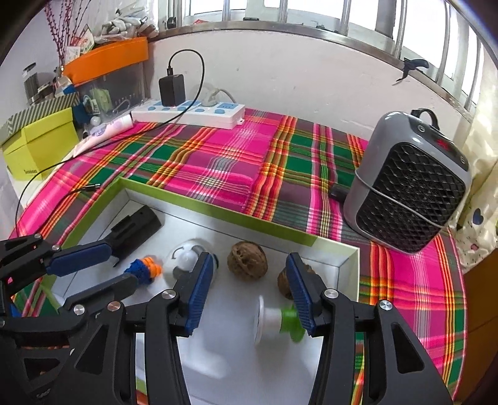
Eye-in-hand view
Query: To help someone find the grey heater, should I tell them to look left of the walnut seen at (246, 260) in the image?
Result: no
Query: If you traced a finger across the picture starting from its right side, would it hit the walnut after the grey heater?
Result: yes
